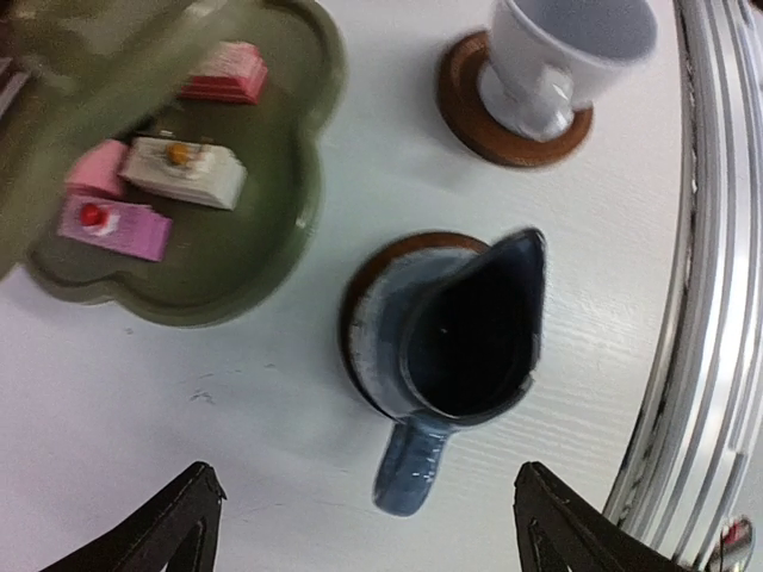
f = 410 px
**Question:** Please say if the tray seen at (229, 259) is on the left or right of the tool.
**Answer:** From what I can see, left.

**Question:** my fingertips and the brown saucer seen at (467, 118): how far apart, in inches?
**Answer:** 8.0 in.

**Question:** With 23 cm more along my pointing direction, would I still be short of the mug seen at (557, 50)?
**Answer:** No.

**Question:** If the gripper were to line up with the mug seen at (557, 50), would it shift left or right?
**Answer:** Right.

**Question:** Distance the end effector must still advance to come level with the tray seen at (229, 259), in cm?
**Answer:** Close to 14.2 cm.

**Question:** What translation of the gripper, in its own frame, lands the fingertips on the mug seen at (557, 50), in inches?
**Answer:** It's 2.9 in right, 4.5 in up and 3.8 in forward in the gripper's frame.

